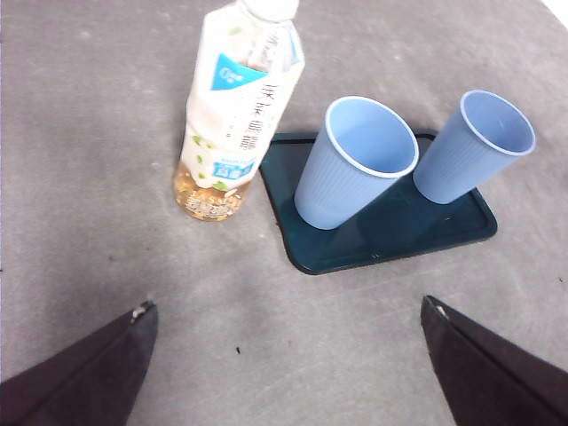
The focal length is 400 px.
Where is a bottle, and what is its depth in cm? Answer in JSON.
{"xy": [249, 66], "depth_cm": 23.8}
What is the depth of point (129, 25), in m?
0.457
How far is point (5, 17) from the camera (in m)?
0.408
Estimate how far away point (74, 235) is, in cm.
31.8
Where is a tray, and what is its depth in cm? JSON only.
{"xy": [401, 225], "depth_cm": 42.6}
